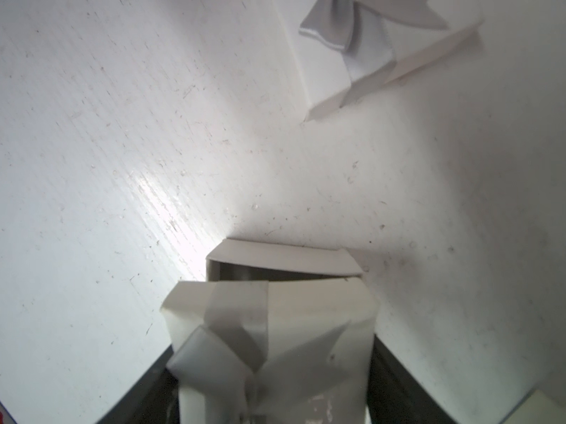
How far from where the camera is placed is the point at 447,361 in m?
0.147

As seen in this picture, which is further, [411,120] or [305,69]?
[411,120]

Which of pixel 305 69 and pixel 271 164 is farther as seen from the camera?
pixel 271 164

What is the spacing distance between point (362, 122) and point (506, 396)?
0.583 feet

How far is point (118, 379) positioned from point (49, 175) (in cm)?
12.6

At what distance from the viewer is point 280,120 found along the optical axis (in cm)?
13.1

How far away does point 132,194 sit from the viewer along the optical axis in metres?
0.137

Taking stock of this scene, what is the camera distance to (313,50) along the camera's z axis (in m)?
0.092

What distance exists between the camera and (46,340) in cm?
15.0

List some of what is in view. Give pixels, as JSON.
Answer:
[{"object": "white folded paper insert", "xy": [307, 323]}]

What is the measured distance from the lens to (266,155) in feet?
0.438

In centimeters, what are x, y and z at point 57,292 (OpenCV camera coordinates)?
(-14.1, 4.7, 14.6)

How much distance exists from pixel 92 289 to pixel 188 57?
141mm

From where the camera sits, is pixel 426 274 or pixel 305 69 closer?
pixel 305 69

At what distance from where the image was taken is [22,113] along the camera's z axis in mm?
133

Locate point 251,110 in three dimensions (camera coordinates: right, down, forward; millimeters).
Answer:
(-17, -52, 131)

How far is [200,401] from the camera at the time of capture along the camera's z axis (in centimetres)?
8.0

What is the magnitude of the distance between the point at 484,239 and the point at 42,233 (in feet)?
0.855
